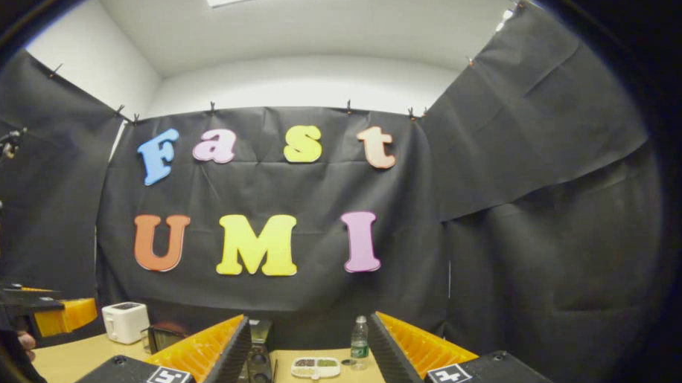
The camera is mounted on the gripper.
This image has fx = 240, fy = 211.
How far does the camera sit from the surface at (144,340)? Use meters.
0.413 m.
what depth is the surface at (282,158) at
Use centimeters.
121.4 cm.
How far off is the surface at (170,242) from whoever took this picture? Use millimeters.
886 mm.
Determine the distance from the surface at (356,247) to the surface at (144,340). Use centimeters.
97.2 cm.
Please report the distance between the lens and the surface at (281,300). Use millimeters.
900 mm.
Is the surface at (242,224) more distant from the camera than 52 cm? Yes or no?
Yes.
